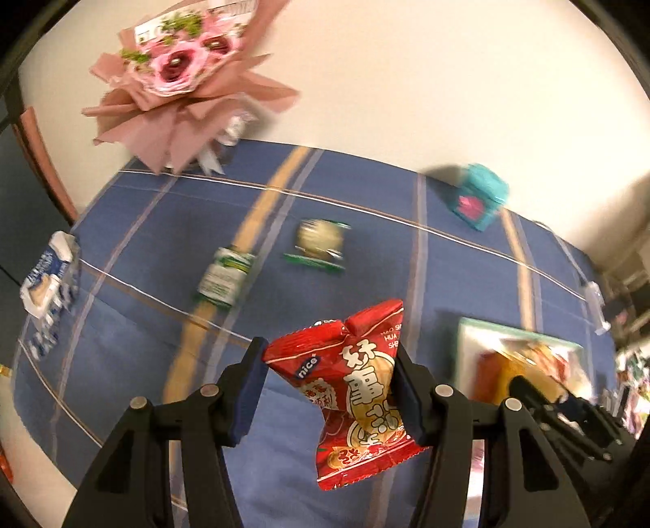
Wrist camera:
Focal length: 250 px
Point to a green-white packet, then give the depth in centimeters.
[226, 276], 24.9cm

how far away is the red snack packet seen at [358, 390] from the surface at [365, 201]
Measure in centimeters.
31.6

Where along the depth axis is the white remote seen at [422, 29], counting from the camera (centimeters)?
white remote not found

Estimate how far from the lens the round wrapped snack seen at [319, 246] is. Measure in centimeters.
28.6

